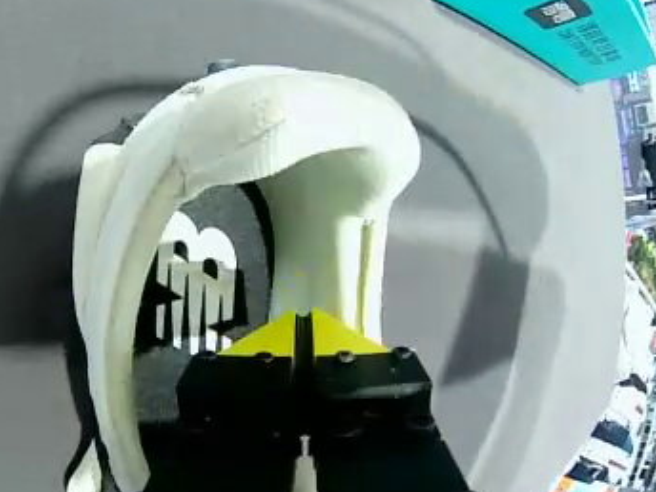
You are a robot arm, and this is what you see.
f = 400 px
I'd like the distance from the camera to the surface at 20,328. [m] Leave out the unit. 0.128
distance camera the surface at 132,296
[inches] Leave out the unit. 3.1
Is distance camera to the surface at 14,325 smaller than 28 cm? yes
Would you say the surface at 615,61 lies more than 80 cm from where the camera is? no
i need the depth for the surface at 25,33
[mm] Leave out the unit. 118
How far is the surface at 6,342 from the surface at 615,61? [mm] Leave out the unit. 611
